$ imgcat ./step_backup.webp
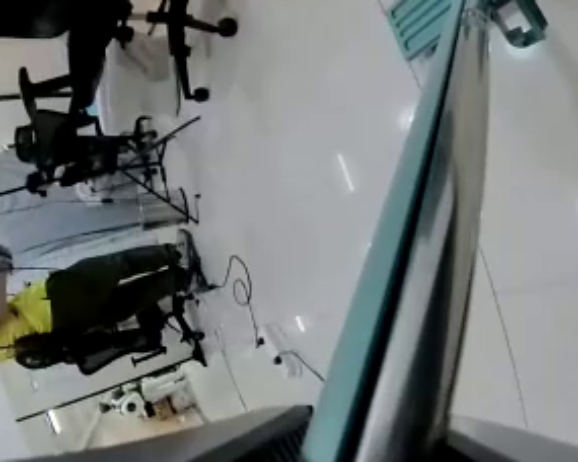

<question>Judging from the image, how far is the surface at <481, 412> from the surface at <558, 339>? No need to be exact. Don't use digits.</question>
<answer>Twenty-two centimetres.</answer>
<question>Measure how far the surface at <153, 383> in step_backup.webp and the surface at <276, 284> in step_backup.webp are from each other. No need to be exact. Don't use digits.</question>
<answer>Four hundred seventy-five centimetres.</answer>
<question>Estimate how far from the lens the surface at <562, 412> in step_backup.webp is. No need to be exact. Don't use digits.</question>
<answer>Twenty-nine centimetres.</answer>
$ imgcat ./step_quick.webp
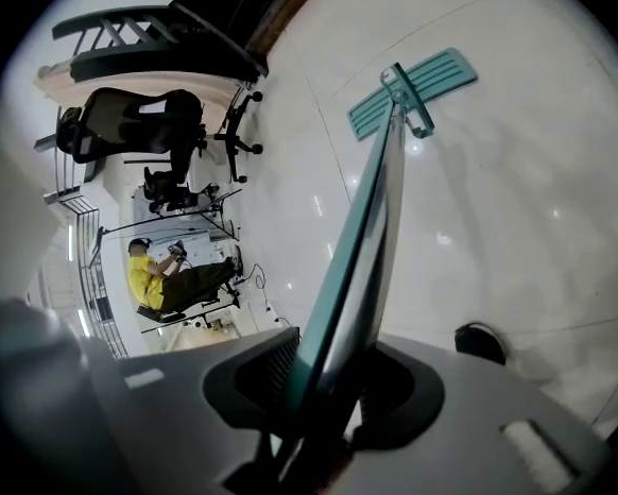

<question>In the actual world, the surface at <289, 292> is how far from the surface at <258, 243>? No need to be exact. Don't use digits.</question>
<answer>Forty-seven centimetres.</answer>
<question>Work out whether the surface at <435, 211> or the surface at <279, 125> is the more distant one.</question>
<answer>The surface at <279, 125>.</answer>
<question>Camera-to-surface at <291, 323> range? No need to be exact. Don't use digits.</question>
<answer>One hundred one centimetres.</answer>
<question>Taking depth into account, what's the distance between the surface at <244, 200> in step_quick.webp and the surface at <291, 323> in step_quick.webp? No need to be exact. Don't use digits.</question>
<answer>One hundred three centimetres.</answer>
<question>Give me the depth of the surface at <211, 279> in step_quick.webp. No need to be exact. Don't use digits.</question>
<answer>One hundred fifty-nine centimetres.</answer>
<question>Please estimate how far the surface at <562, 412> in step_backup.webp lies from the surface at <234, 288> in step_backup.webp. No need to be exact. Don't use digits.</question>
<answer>One hundred thirty-two centimetres.</answer>
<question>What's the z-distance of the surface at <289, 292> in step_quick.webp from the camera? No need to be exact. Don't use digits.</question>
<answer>Ninety-four centimetres.</answer>
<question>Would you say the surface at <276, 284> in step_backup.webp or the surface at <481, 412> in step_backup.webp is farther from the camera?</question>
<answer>The surface at <276, 284> in step_backup.webp.</answer>
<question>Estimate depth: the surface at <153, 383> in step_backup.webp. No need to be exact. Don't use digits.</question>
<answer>Four hundred fifty-six centimetres.</answer>
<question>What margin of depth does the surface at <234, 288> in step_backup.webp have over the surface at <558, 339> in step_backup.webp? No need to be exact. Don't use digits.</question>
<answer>One hundred thirteen centimetres.</answer>
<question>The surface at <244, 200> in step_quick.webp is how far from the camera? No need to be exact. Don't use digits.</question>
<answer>One hundred twenty-eight centimetres.</answer>
